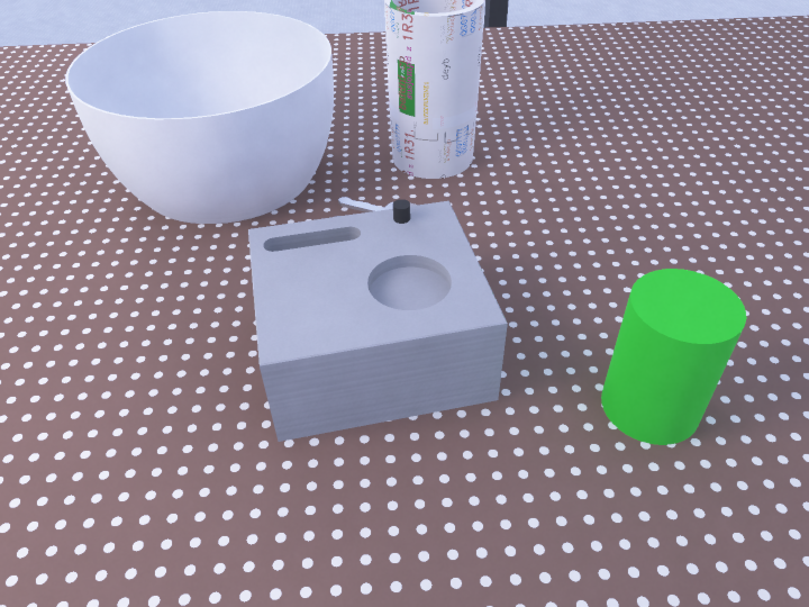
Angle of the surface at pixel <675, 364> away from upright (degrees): 0°
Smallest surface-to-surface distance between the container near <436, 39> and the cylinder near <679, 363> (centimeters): 17.8 cm
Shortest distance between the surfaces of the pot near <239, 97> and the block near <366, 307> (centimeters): 5.9 cm
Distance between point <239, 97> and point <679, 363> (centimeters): 34.9 cm
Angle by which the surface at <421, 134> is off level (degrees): 89°
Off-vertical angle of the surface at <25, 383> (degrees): 90°
